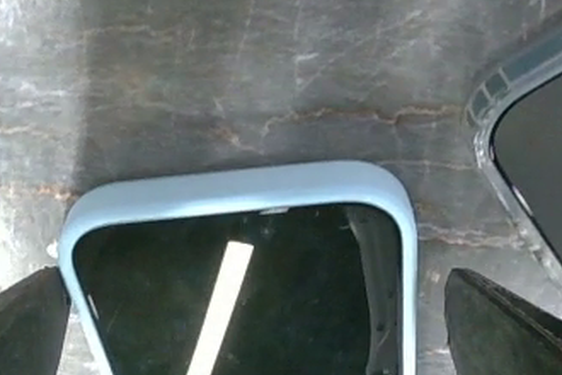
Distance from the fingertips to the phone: 0.027 m.
